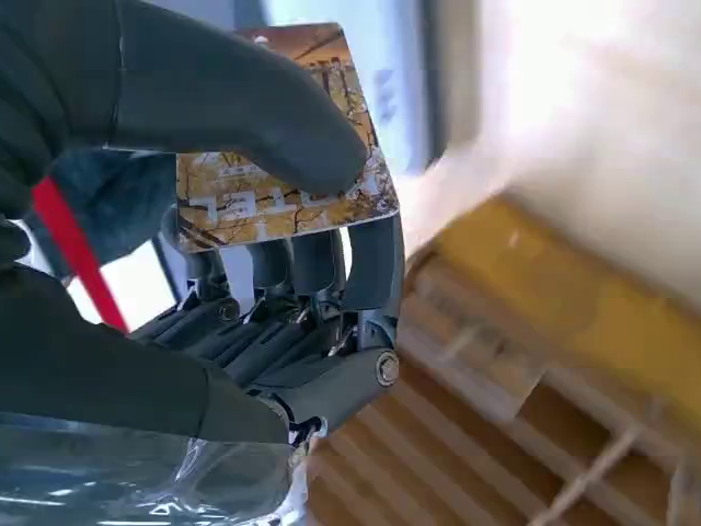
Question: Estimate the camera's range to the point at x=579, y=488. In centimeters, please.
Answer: 18.8 cm

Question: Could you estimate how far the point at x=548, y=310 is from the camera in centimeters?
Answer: 19.5 cm

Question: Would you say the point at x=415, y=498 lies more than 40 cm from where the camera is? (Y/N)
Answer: N

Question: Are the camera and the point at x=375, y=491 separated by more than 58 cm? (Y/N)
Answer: N

